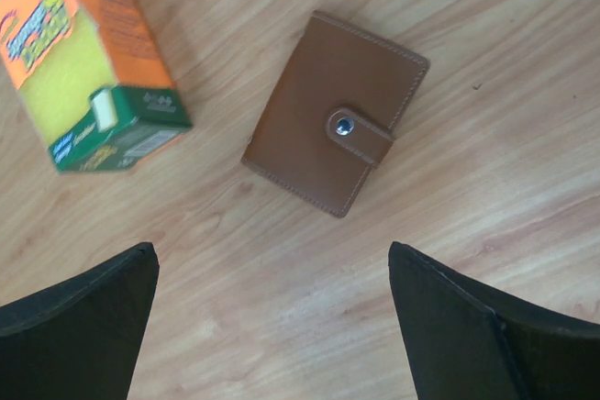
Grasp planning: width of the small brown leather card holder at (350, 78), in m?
About 0.079 m, judging by the image.
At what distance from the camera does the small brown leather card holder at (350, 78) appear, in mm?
The depth is 228 mm.
